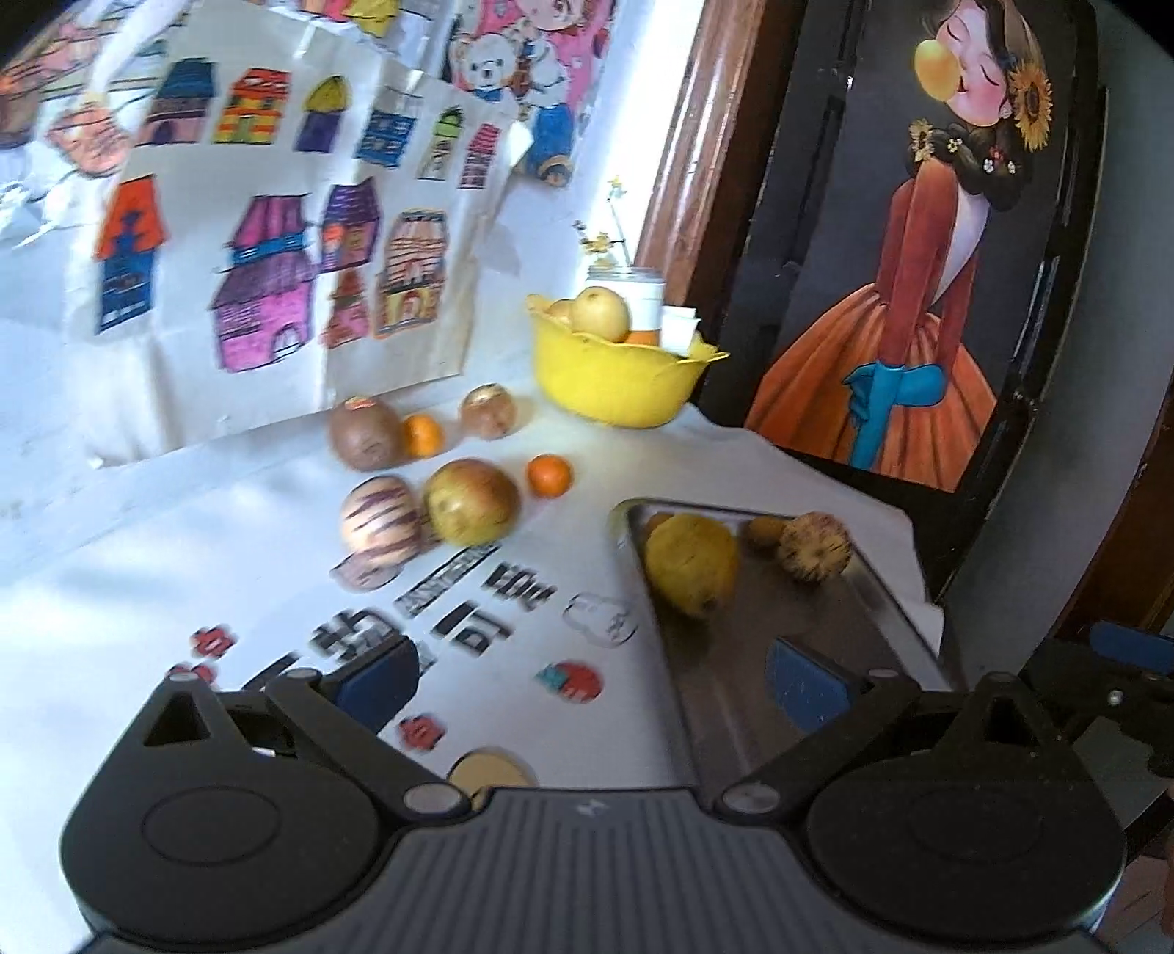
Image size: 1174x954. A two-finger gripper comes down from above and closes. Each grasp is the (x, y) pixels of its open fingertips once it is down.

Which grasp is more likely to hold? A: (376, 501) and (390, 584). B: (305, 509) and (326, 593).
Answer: A

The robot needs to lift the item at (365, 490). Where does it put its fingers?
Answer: [[321, 536], [440, 542]]

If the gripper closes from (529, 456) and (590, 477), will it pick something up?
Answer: No

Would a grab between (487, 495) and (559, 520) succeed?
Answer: No

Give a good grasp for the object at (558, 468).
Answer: [[516, 470], [581, 492]]

